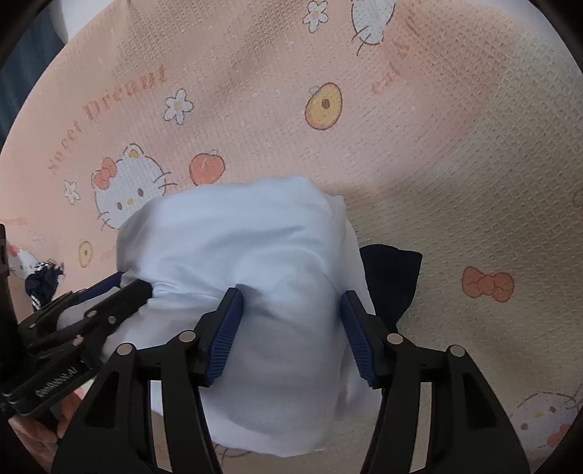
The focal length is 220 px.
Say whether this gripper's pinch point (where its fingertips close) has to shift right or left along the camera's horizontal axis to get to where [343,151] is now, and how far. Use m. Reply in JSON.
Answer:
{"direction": "right", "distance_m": 0.067}

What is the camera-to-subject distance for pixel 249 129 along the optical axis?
12.13 inches

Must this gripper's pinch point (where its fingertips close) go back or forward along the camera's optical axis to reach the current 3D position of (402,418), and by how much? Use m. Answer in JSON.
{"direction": "back", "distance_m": 0.090}

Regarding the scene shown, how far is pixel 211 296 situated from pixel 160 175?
0.302 metres

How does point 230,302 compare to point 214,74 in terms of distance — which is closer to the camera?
point 230,302

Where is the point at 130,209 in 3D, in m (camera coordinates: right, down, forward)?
(-0.294, -0.058, 0.330)

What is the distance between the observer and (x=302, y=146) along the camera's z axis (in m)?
0.287

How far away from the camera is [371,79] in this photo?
0.243 metres

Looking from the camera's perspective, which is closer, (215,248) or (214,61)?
(215,248)

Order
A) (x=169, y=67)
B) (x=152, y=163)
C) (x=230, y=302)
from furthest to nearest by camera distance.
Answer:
(x=152, y=163), (x=169, y=67), (x=230, y=302)

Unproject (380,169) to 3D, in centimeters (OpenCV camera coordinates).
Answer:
(11.0, -8.9, 25.2)

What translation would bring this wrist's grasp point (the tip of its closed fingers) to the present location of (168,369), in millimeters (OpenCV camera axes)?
(-40, 4, -74)

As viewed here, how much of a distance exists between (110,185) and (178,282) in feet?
1.120

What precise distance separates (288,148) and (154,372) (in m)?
0.294

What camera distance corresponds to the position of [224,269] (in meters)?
0.126

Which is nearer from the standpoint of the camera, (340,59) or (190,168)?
(340,59)

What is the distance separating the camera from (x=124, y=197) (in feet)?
1.061

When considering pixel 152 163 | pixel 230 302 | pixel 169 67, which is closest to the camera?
pixel 230 302

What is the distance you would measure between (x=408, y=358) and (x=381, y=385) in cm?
1.3

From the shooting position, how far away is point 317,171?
27.1cm

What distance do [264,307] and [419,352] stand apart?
0.252 ft

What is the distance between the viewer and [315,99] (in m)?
0.280

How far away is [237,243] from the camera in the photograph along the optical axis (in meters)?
0.126

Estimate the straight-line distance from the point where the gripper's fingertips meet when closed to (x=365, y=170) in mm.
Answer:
202

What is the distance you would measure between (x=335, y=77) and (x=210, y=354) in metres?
0.348

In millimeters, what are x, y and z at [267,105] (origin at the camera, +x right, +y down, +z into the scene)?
(-36, -201, 288)

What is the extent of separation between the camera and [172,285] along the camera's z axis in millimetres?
130
